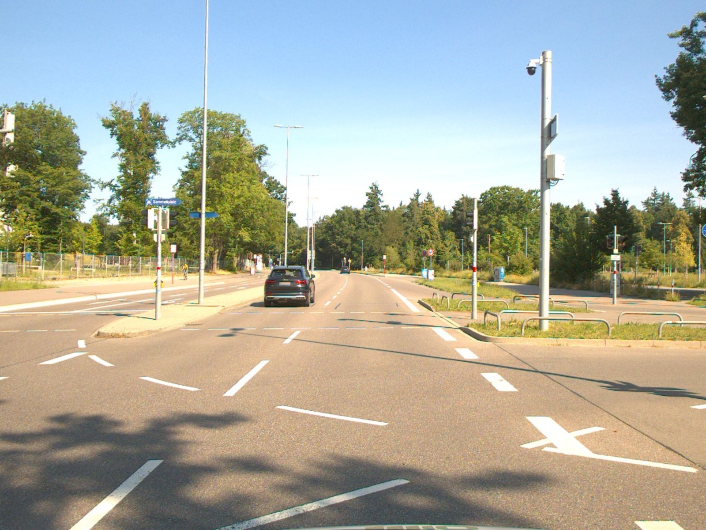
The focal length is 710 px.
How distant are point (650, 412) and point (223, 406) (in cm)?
452

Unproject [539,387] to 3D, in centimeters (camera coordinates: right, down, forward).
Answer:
(235, 146, 888)

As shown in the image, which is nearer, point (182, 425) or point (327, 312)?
point (182, 425)

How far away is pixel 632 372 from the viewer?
10497 millimetres

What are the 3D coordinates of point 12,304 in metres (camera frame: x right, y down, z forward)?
(-13.61, 1.49, 29.14)

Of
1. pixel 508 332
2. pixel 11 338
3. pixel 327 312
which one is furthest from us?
pixel 327 312

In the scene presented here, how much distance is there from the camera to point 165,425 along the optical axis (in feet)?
22.8

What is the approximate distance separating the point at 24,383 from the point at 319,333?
7.91 metres

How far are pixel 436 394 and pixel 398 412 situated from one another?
44.2 inches

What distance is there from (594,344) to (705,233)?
19.2m

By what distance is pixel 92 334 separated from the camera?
16821mm

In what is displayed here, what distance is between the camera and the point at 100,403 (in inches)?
326

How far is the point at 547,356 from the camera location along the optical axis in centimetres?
1202

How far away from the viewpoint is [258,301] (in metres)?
32.2

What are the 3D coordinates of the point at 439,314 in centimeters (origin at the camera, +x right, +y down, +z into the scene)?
(280, 152, 2309)

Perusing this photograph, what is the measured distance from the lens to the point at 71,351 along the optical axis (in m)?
13.1

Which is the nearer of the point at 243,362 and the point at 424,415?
the point at 424,415

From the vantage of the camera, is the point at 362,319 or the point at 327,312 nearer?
the point at 362,319

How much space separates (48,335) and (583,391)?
12932 millimetres

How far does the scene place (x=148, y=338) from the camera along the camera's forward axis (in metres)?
15.8

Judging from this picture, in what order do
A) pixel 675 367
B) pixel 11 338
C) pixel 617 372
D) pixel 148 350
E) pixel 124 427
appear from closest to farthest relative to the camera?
pixel 124 427
pixel 617 372
pixel 675 367
pixel 148 350
pixel 11 338

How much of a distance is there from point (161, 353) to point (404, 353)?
4.32 meters

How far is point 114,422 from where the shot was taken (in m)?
7.09
